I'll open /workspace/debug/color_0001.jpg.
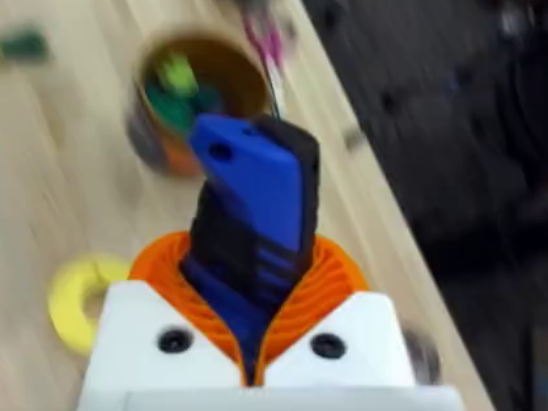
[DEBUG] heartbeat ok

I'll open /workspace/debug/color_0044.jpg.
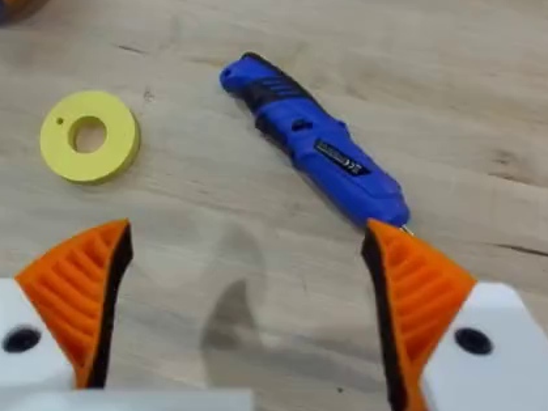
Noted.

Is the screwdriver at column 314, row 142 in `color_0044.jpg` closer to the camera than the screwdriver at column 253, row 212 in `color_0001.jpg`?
No
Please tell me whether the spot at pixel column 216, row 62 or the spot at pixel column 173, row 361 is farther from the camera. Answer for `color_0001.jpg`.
The spot at pixel column 216, row 62
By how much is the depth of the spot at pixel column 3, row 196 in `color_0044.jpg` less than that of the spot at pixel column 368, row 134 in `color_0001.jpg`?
62.0 inches
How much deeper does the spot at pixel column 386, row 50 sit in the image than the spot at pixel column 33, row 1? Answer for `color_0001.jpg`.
67.5 inches
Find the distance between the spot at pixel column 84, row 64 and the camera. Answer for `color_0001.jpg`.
20.5 inches
